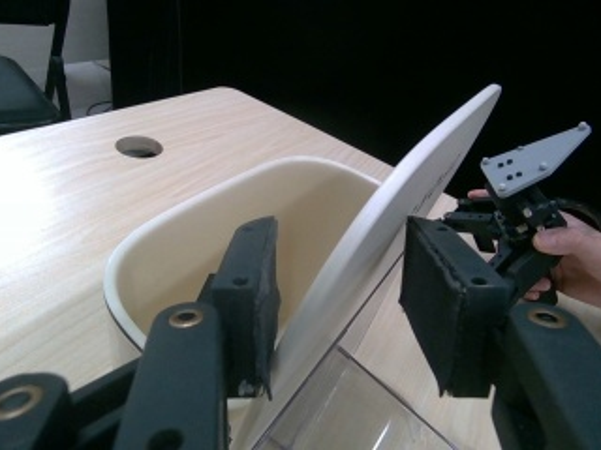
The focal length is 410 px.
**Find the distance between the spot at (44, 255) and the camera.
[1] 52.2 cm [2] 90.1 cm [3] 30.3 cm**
3

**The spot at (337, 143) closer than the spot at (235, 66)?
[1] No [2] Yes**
2

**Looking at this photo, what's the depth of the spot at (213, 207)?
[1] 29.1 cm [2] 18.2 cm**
2

